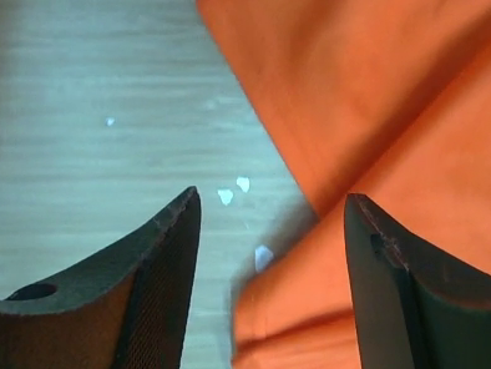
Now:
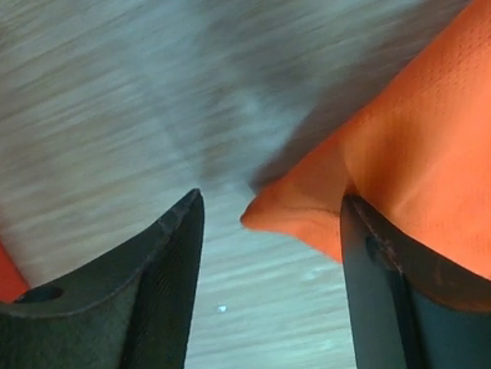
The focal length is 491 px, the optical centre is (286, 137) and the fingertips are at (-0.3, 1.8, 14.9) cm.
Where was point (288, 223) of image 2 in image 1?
[227, 36]
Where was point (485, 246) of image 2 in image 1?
[360, 107]
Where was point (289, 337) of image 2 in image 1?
[161, 177]
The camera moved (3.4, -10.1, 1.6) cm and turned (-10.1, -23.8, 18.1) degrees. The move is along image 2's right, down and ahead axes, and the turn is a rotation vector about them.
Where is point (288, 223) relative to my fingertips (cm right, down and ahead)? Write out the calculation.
Same point in image 1: (227, 36)
Lens distortion: small
With the camera's turn undone = (227, 36) rotated by (10.1, 23.8, -18.1) degrees = (389, -70)
Shift in y = -70 − 223 = -293 px
Pixels from centre = -70 − 137 = -207 px
Depth = (focal length × move down − pixels from centre × move ahead) / shift = (491 × (-10.1) − (-207) × 1.6) / (-293) = (-4959.1 − (-331.2)) / (-293) = -4627.9 / (-293) = 15.8 cm
Right of the camera = (x − centre x) × depth / focal length = (288 − 286) × 15.8 / 491 = 0.1 cm
Down from the camera = (y − centre y) × depth / focal length = (223 − 137) × 15.8 / 491 = 2.8 cm
From the fingertips = (right, down, depth) − fingertips = (0.1, 2.8, 15.8) − (-0.3, 1.8, 14.9) = (0.4, 1.0, 0.9) cm
Is that point where the fingertips would close? maybe
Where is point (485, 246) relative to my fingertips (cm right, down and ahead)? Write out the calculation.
Same point in image 1: (360, 107)
Lens distortion: small
With the camera's turn undone = (360, 107) rotated by (10.1, 23.8, -18.1) degrees = (568, -57)
Shift in y = -57 − 246 = -303 px
Pixels from centre = -57 − 137 = -194 px
Depth = (focal length × move down − pixels from centre × move ahead) / shift = (491 × (-10.1) − (-194) × 1.6) / (-303) = (-4959.1 − (-310.4)) / (-303) = -4648.7 / (-303) = 15.3 cm
Right of the camera = (x − centre x) × depth / focal length = (485 − 286) × 15.3 / 491 = 6.2 cm
Down from the camera = (y − centre y) × depth / focal length = (246 − 137) × 15.3 / 491 = 3.4 cm
From the fingertips = (right, down, depth) − fingertips = (6.2, 3.4, 15.3) − (-0.3, 1.8, 14.9) = (6.5, 1.6, 0.4) cm
Is that point where the fingertips would close? no
